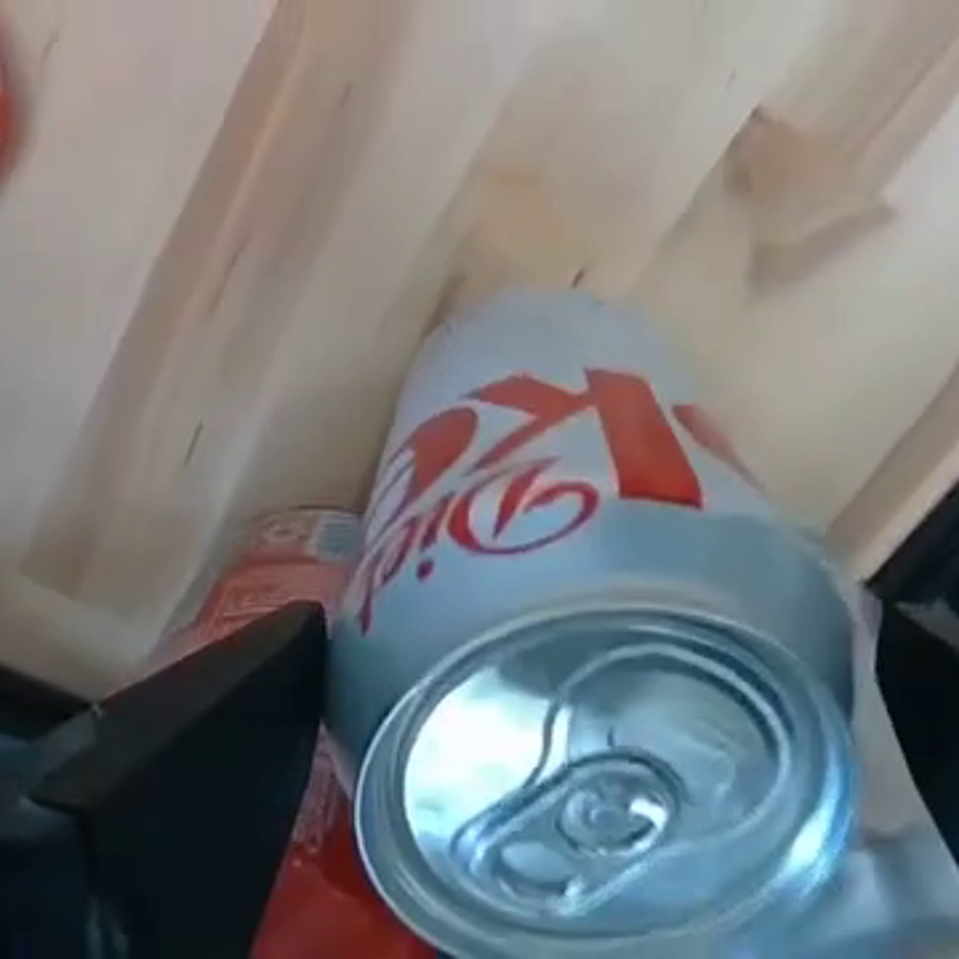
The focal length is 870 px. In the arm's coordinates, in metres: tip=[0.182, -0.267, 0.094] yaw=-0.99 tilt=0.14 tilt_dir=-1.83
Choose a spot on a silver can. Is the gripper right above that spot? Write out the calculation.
Silver can: pixel (600, 664)
Spot straight below the gripper: (609, 638)
Gap right in the picture ≈ -0.004 m
Gap up in the picture ≈ 0.011 m, after correcting for the viewing angle (in raw pixels, the point is below the landing spot)
Picture right, in the arm's axes = (cos(yaw), sin(yaw)) = (cos(-0.99), sin(-0.99)) = (0.549, -0.836)
Picture up, in the arm's axes = (-sin(yaw), cos(yaw)) = (0.836, 0.549)
Move = gap right × picture right + gap up × picture up = -0.004 × (0.549, -0.836) + 0.011 × (0.836, 0.549) = (0.007, 0.009) m
Target = tip + move = (0.182, -0.267) + (0.007, 0.009) = (0.189, -0.258) m
Length of the move = √(0.007² + 0.009²) = 0.011 m
Lined up (within 0.02 m)? 0.011 < 0.02, so yes
